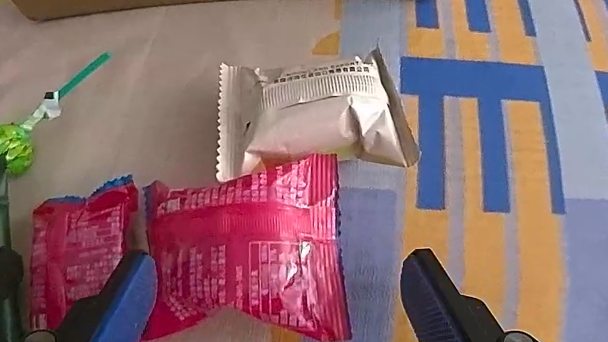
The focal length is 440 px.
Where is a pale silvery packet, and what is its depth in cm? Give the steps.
Location: (341, 107)
Edges: (218, 121), (401, 107)
Apparent span = √((401 - 218)² + (121 - 107)²) = 184 px
Real span ≈ 6.0 cm
Depth = focal length · real span / apparent span = 440 · 6.0 / 184 = 14.3 cm
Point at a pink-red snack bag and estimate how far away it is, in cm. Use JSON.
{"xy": [250, 244], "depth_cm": 11.6}
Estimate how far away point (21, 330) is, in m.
0.136
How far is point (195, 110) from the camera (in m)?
0.175
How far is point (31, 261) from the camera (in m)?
0.144
